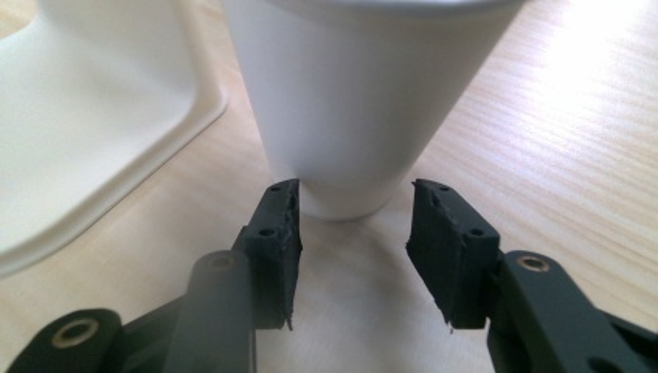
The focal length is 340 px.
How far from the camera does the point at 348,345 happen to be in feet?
0.350

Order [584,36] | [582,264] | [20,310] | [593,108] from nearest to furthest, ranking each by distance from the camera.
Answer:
[20,310]
[582,264]
[593,108]
[584,36]

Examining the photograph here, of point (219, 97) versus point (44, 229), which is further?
point (219, 97)

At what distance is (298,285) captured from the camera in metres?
0.116

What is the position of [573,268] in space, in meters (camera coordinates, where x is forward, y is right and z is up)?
(0.127, 0.093, -0.031)

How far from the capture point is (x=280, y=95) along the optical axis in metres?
0.075

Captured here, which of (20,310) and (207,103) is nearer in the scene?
(20,310)

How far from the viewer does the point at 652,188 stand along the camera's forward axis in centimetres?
14.9

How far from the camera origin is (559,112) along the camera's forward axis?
0.561 feet

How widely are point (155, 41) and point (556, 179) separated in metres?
0.180

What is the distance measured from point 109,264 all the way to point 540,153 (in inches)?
7.24

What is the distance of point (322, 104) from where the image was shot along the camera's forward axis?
0.072 metres

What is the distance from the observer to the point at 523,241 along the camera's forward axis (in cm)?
13.1

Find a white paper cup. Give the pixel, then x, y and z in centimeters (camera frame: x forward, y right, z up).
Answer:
(365, 94), at (6.7, 0.7, 1.8)

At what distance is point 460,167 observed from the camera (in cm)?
14.9

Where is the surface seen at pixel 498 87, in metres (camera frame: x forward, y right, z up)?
(0.177, 0.090, 0.052)

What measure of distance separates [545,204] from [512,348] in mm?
100
